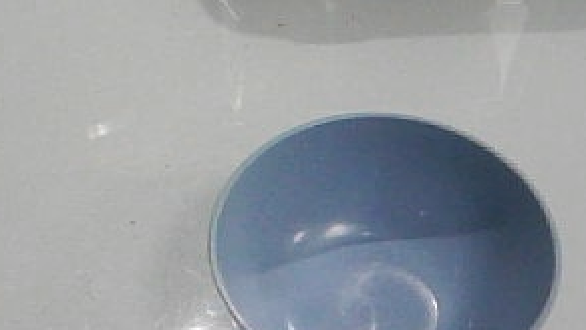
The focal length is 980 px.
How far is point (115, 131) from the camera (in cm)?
49.4
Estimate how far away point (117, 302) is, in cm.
43.0
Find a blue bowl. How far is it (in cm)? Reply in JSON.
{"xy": [385, 254], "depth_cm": 43.6}
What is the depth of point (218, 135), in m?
0.492
